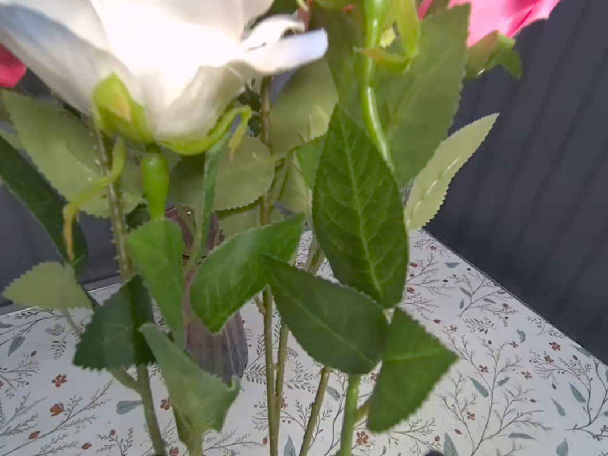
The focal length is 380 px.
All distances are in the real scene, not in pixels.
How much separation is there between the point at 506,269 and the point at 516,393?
11.94 inches

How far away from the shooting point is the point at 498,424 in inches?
19.18

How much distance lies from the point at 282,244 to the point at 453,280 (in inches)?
25.98

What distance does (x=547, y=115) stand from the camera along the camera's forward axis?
66.5cm

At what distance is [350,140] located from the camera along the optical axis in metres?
0.117

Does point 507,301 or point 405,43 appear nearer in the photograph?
point 405,43

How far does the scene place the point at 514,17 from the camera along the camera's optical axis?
0.155 metres

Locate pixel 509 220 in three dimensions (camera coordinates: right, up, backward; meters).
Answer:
(0.396, 0.010, -0.754)

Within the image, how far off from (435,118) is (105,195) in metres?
0.108

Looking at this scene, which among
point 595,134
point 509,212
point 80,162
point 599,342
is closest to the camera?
point 80,162

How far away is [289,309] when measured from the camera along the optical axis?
128 millimetres

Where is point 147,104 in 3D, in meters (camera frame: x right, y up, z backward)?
(-0.037, 0.027, -0.092)

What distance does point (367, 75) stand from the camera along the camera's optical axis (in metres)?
0.114

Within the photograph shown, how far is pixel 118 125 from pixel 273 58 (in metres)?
0.041

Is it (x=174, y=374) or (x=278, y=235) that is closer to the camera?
(x=174, y=374)

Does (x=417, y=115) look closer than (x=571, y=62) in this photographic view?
Yes

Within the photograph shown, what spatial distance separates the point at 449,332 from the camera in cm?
61.1

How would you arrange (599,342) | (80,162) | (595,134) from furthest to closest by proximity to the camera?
(599,342)
(595,134)
(80,162)

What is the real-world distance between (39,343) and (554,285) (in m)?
0.844

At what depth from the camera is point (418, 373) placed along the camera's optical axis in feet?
0.303

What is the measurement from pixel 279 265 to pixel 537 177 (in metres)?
0.715

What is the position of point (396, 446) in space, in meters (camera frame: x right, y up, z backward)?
(0.111, -0.246, -0.448)

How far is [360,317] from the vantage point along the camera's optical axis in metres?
0.123
